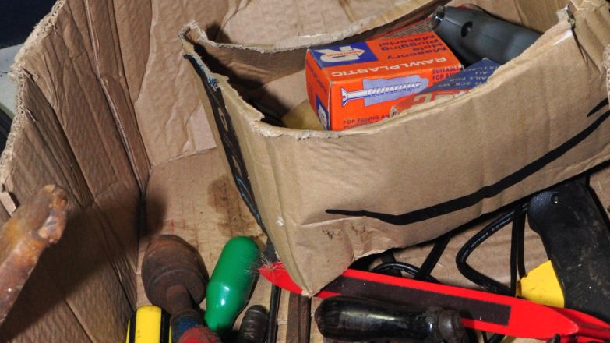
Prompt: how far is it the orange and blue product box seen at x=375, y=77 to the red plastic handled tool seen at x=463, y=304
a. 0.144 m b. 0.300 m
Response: a.

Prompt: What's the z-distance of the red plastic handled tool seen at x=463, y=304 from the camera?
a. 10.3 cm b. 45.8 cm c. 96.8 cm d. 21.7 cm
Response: c.

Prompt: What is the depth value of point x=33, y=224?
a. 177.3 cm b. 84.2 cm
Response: b.

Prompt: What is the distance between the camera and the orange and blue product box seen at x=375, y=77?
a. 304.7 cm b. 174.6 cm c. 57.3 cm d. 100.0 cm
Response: d.

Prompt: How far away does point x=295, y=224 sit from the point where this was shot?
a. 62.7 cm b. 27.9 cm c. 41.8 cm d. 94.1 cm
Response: d.

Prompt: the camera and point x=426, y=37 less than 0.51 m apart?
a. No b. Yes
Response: a.

